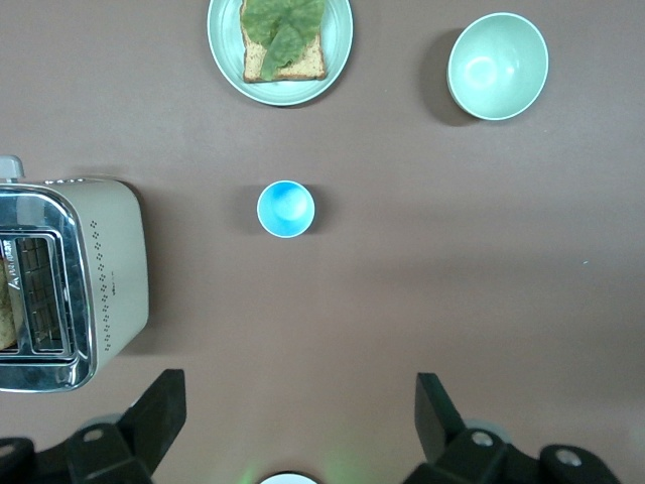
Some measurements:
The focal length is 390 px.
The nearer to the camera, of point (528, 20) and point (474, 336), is point (528, 20).
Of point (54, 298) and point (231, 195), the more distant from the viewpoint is point (231, 195).
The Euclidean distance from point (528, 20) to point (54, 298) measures 74 cm.
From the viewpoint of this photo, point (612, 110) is 59 cm away.
